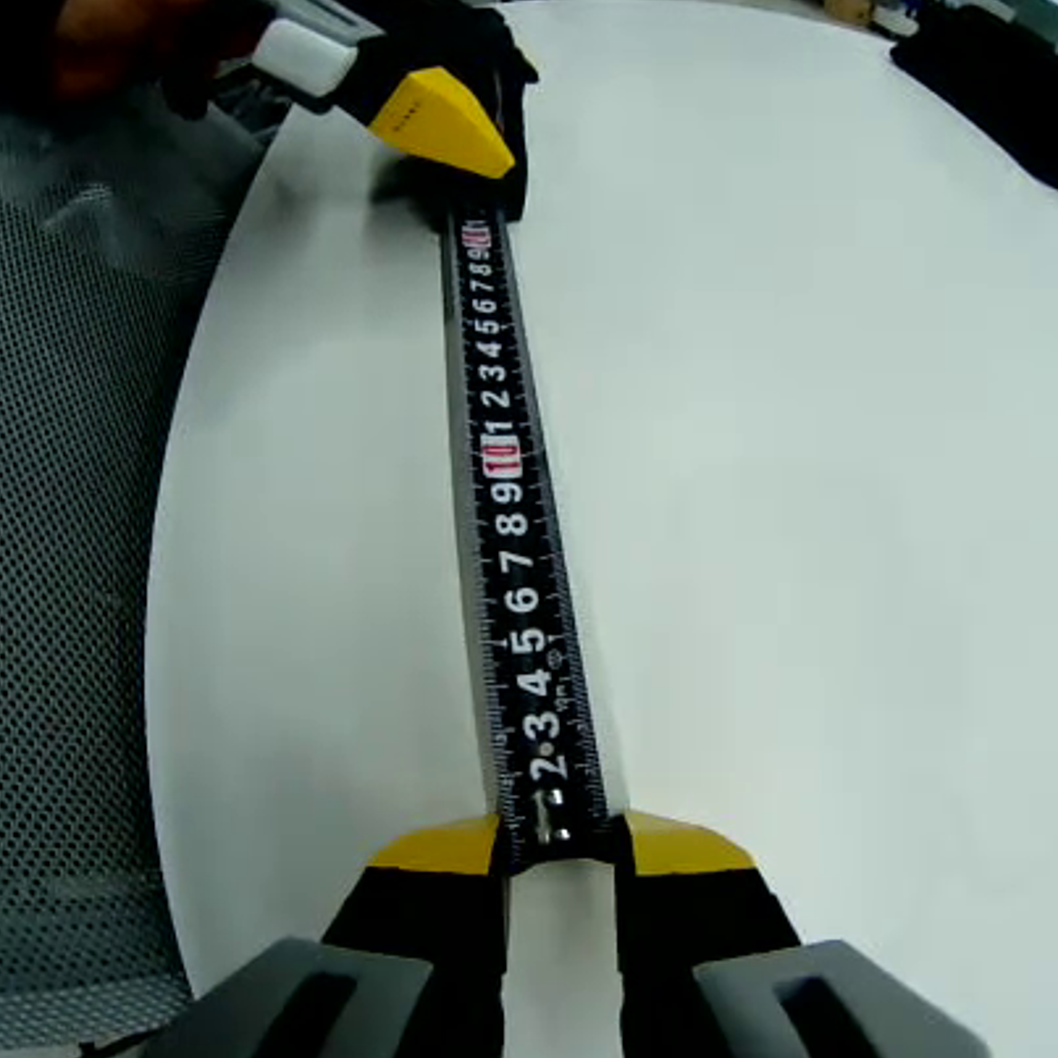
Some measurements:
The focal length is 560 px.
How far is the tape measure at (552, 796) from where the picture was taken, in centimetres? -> 11.5
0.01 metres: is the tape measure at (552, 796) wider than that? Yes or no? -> yes
